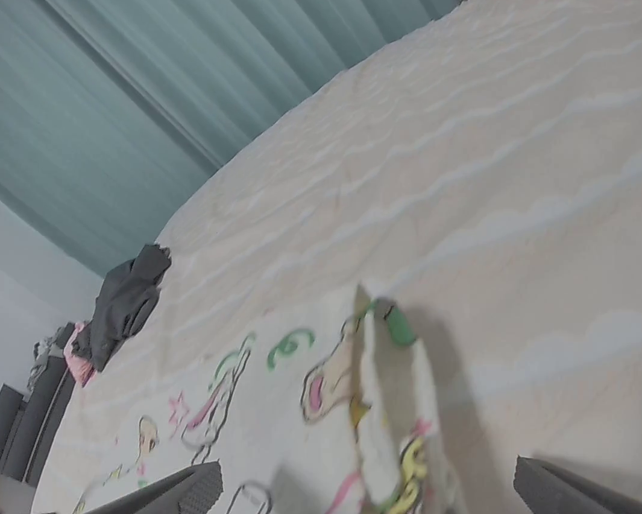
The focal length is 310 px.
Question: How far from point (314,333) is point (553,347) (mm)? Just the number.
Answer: 92

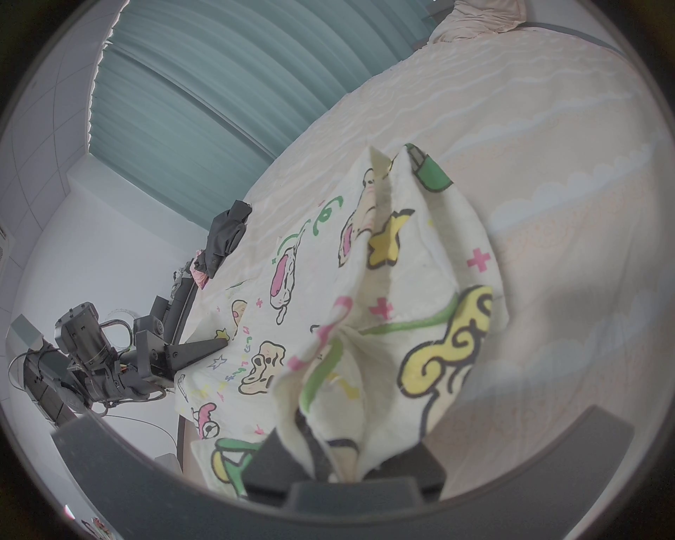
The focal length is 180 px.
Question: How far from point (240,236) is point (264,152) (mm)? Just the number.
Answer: 1273

